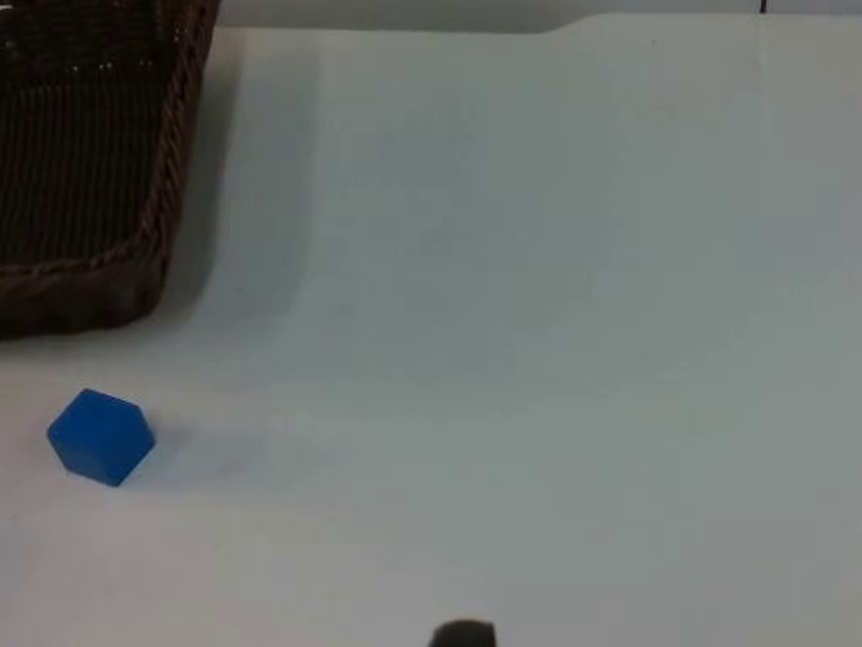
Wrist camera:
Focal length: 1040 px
Judging by the image, how wide do you think the small blue block @ [101, 435] is (m)? A rough figure will do. Answer in a sentence.

The small blue block @ [101, 435] measures 0.04 m across.

What is the distance between the camera and the small blue block @ [101, 435] (m)? A rough figure will do. Answer in a sentence.

The camera sees the small blue block @ [101, 435] at a depth of 0.46 m.

